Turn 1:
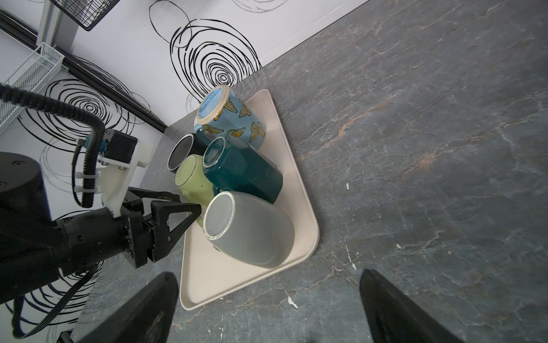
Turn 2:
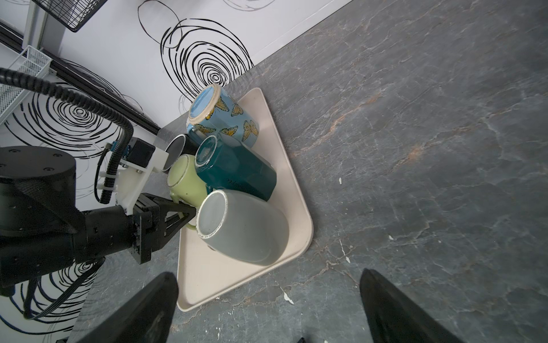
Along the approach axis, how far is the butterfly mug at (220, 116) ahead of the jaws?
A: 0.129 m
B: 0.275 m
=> B: 0.275 m
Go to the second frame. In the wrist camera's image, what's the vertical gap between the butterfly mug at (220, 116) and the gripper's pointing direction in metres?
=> up 0.017 m
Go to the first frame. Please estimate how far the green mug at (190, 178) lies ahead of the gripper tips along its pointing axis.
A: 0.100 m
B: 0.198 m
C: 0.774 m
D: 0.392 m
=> B: 0.198 m
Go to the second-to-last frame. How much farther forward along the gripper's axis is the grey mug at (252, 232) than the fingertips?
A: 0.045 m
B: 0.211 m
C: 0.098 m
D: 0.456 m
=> C: 0.098 m
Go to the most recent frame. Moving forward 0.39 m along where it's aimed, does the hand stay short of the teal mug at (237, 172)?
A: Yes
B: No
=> B: No
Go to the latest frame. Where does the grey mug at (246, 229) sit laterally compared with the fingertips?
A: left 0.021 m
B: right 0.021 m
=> A: left 0.021 m
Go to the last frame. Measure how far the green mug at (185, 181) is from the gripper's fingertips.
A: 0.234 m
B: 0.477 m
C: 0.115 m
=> A: 0.234 m
